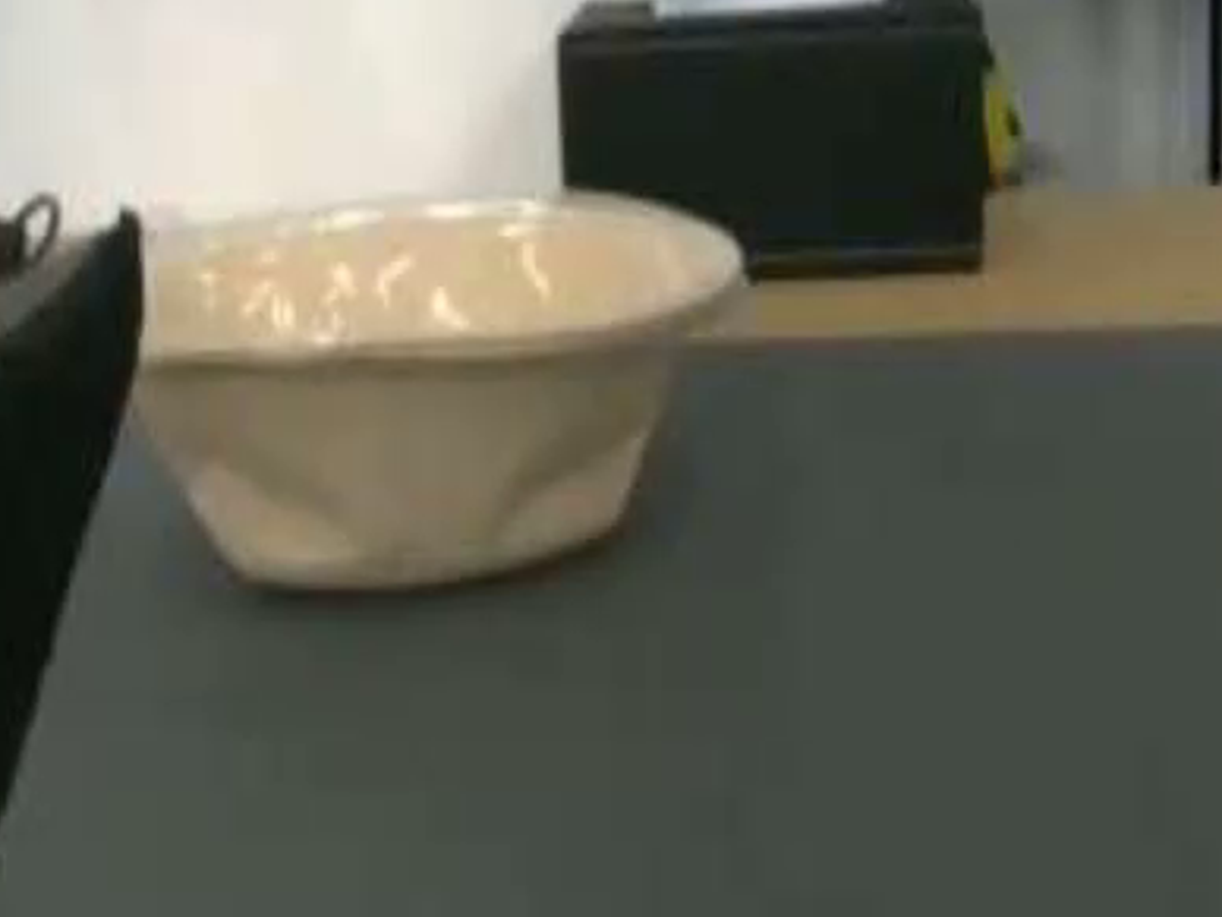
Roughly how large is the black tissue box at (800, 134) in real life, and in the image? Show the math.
Real size ≈ 19.9 cm
Edge pixels: (560, 144), (988, 127)
Size in pixels = √((988 - 560)² + (144 - 127)²) = 428 px
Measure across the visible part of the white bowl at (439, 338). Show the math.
Real size ≈ 12.6 cm
Edge pixels: (432, 207), (452, 578)
Size in pixels = √((452 - 432)² + (578 - 207)²) = 372 px
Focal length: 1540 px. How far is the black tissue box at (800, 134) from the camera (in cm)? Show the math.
Distance from the camera = focal length · real size / size in pixels = 1540 · 19.9 / 428 = 71.6 cm
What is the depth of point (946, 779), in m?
0.37
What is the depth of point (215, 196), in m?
0.92
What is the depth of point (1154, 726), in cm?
38.6
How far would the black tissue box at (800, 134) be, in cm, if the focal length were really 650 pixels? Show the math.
Distance from the camera = focal length · real size / size in pixels = 650 · 19.9 / 428 = 30.2 cm
